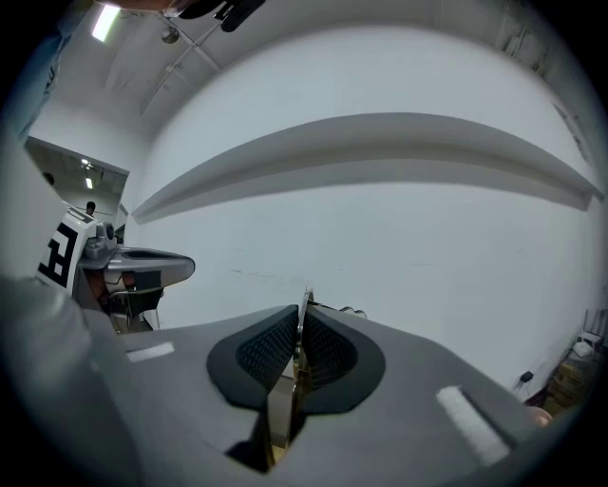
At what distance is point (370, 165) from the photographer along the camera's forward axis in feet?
1.539

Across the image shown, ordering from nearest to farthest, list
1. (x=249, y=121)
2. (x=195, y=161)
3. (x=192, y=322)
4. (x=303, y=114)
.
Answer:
(x=303, y=114) < (x=249, y=121) < (x=195, y=161) < (x=192, y=322)

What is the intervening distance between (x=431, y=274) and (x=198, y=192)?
126.7 centimetres

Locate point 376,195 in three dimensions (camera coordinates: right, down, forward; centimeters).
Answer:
(25.0, -16.0, 45.5)

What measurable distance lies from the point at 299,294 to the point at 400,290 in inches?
13.64

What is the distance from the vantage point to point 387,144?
44.0cm

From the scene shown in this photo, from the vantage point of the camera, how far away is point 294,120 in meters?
0.400

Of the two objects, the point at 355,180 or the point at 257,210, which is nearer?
the point at 355,180

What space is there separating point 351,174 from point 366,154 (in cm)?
10.6

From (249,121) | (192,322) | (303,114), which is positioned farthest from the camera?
(192,322)

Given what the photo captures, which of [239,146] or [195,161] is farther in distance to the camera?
[195,161]

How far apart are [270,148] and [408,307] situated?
769 millimetres

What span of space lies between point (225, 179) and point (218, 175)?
0.051 m

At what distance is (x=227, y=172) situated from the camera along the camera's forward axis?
668mm

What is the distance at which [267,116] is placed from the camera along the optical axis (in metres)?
0.446

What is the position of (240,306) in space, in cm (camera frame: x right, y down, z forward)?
(-29.0, 29.7, 58.9)

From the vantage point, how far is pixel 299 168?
56.1 centimetres

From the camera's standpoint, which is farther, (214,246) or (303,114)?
(214,246)

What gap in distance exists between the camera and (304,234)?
1.724 feet

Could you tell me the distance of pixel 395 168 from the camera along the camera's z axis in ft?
1.439

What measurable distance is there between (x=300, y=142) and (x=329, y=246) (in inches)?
15.90

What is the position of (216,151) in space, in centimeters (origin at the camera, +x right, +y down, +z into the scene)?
(-39.4, -39.9, 51.7)

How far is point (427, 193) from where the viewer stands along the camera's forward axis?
0.396 meters
